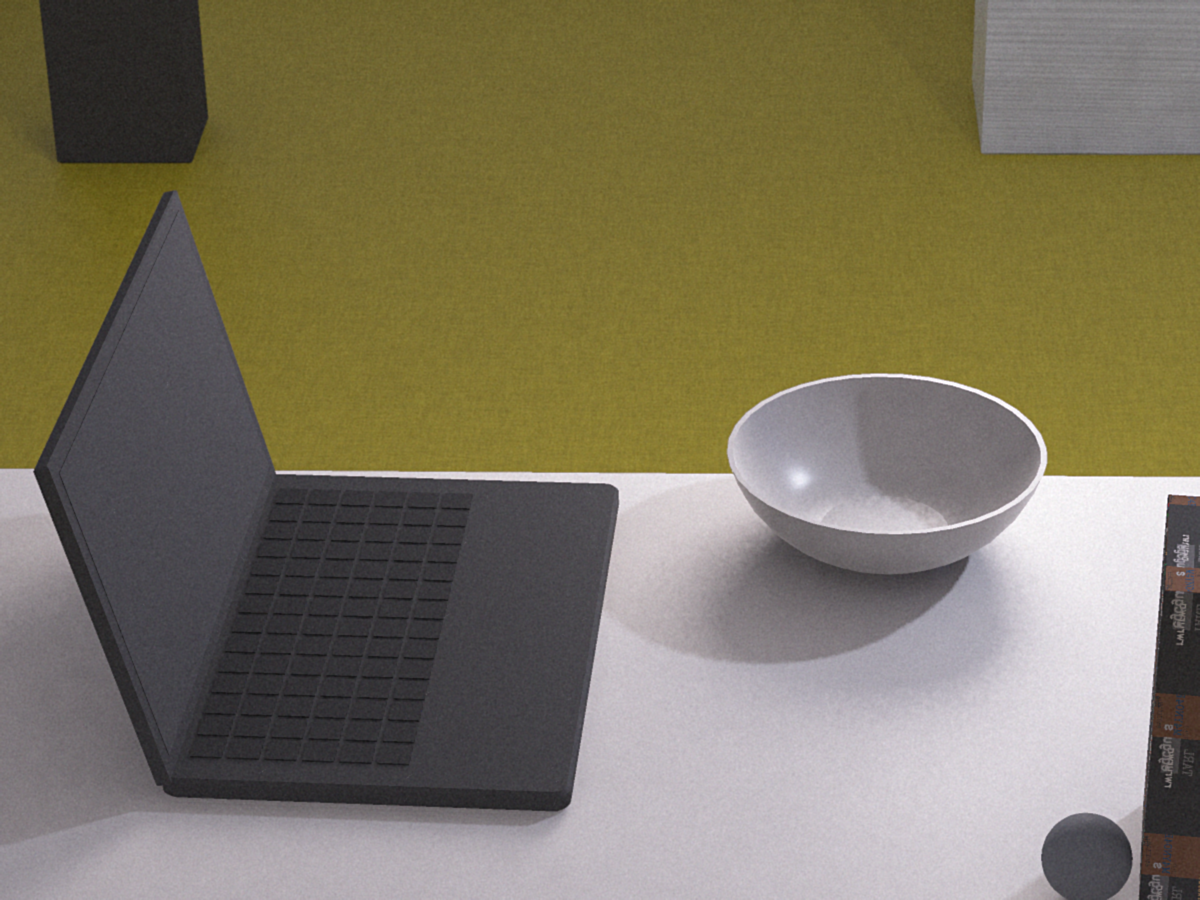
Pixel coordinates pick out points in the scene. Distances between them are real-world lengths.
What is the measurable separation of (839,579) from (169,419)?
14.83 inches

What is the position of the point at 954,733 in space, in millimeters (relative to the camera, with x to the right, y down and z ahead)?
(181, 145, 1672)

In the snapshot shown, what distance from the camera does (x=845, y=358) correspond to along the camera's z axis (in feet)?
11.15

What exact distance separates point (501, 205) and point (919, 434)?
1.89 metres

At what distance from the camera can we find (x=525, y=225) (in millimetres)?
3682

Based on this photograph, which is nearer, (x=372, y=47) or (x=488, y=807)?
(x=488, y=807)

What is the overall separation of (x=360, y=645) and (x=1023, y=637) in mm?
353

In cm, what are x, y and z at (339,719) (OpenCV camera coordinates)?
(-13.3, 13.8, 167.3)

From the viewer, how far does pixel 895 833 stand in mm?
1600

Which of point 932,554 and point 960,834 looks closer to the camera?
point 960,834

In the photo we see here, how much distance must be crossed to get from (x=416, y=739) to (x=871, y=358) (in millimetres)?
1797

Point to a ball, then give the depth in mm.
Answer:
[1086, 857], 1524 mm

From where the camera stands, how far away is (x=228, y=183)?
3.79 metres

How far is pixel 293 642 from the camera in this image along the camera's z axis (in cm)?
173.3

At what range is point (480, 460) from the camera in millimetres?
3230

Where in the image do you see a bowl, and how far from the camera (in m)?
(886,469), 1.882 m

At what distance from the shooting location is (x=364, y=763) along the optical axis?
64.51 inches

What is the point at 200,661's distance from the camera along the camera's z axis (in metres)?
1.70
